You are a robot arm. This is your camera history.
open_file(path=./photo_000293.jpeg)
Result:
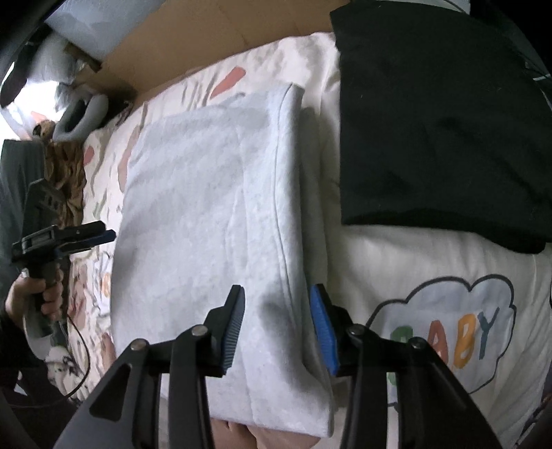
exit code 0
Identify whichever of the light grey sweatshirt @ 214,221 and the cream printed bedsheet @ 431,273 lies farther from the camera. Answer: The light grey sweatshirt, I'd say.
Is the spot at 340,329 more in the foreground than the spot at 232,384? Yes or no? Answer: yes
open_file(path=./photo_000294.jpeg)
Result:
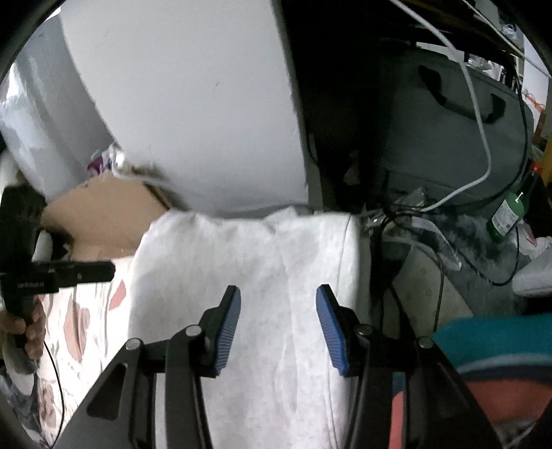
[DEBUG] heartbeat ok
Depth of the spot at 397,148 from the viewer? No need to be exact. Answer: It's 32 centimetres away.
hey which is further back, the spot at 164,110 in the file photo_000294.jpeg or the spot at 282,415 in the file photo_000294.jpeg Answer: The spot at 164,110 in the file photo_000294.jpeg is farther.
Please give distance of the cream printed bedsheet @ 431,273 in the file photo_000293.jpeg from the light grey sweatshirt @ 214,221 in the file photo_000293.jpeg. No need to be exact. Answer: Looks like 20 centimetres.
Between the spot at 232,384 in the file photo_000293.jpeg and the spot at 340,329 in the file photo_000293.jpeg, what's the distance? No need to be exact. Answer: It comes to 13 centimetres.
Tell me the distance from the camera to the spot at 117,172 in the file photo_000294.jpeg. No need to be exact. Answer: About 23 centimetres from the camera.
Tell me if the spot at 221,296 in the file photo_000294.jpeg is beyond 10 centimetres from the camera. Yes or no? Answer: yes
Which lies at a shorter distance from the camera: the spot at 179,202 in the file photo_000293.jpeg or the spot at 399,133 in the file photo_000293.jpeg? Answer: Pretty sure it's the spot at 399,133 in the file photo_000293.jpeg.
